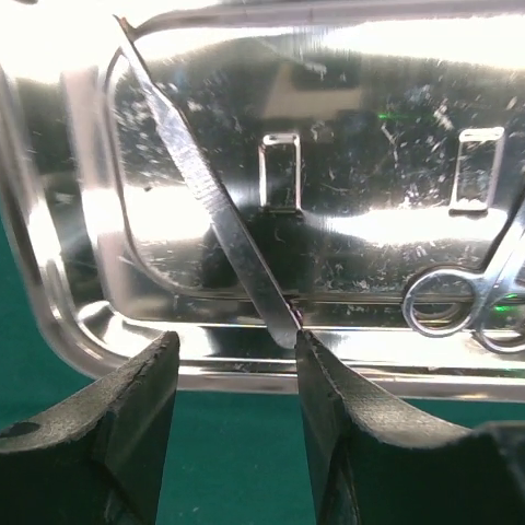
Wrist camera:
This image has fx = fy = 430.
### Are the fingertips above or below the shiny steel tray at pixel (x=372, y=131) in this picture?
Below.

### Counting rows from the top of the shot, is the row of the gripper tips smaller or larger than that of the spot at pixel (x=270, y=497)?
Smaller.

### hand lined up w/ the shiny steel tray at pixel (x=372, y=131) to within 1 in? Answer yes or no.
No.

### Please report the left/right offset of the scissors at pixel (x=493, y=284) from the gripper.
Right: 3.4 in.

